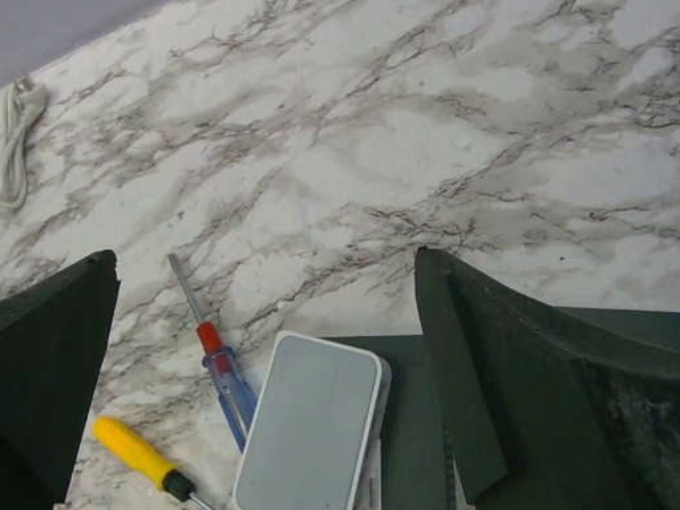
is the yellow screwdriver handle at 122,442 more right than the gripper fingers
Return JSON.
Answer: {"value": false}
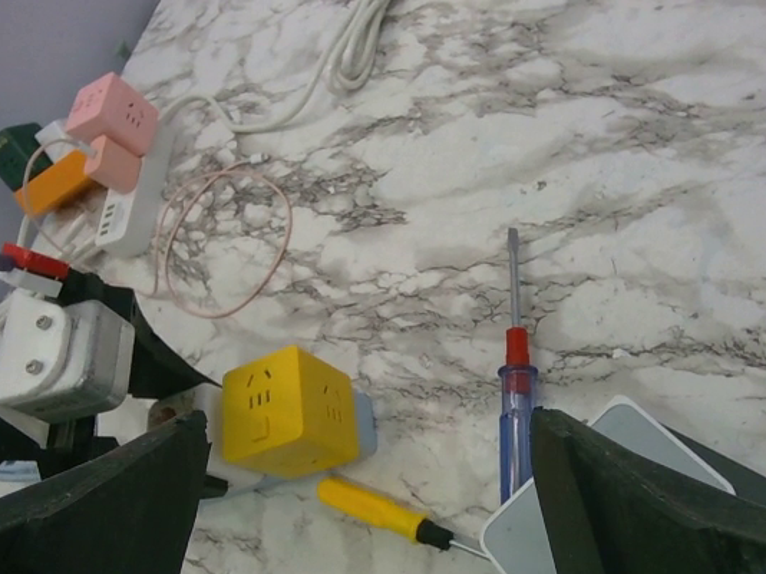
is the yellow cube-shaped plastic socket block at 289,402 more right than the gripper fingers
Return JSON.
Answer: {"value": false}
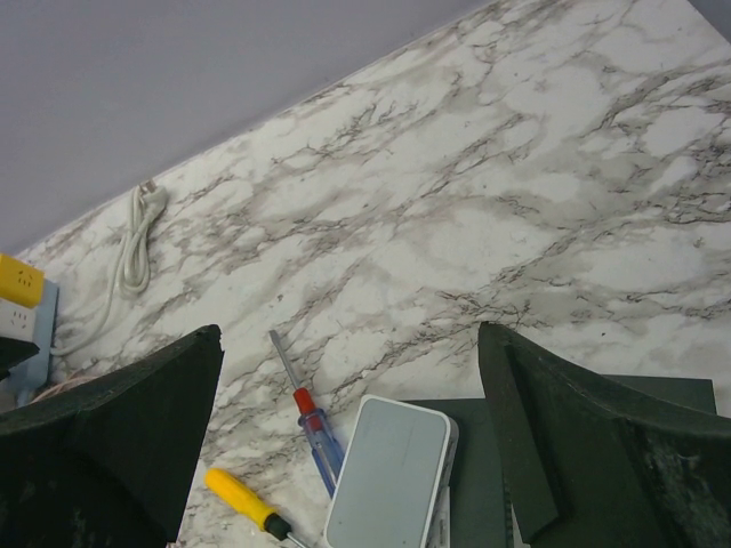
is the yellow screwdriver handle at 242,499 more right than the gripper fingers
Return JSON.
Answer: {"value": false}
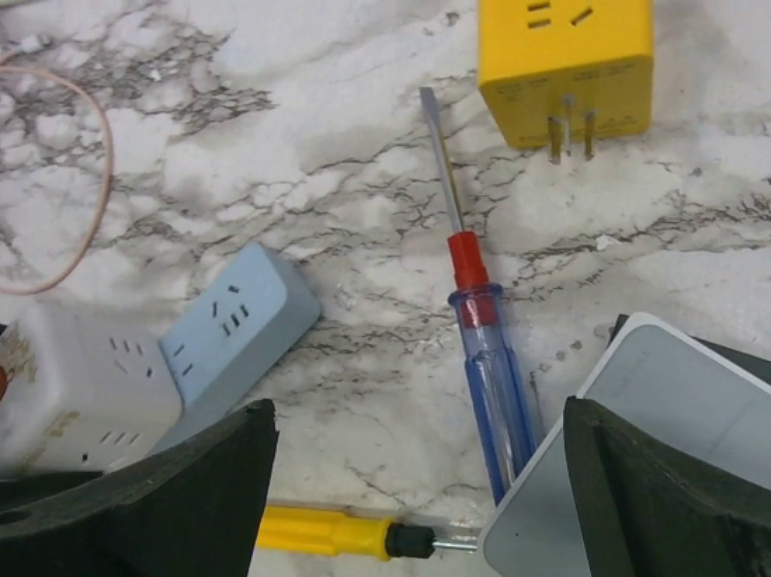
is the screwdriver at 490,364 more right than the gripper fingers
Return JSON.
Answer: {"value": true}
